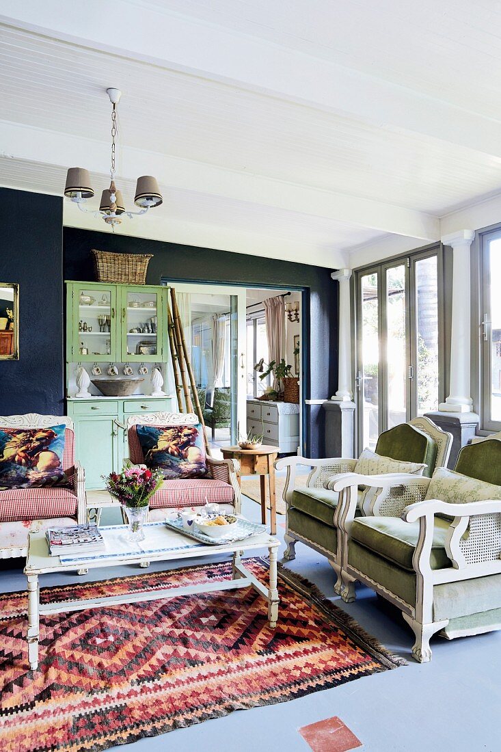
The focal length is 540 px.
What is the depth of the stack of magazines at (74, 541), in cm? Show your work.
Opposite edges: (47, 543), (101, 535)
True size: about 26.6 cm
Size in pixels = sqrt((101 - 47)^2 + (543 - 535)^2) = 55 px
Distance = focal length * true size / size in pixels = 540 * 26.6 / 55 = 261.2 cm
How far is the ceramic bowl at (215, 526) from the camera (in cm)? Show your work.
Opposite edges: (194, 524), (237, 521)
True size: about 21.9 cm
Size in pixels = sqrt((237 - 194)^2 + (524 - 521)^2) = 43 px
Distance = focal length * true size / size in pixels = 540 * 21.9 / 43 = 275.0 cm
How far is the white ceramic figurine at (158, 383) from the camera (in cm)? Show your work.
Opposite edges: (156, 367), (158, 396)
True size: about 33.2 cm
Size in pixels = sqrt((158 - 156)^2 + (396 - 367)^2) = 29 px
Distance = focal length * true size / size in pixels = 540 * 33.2 / 29 = 618.2 cm
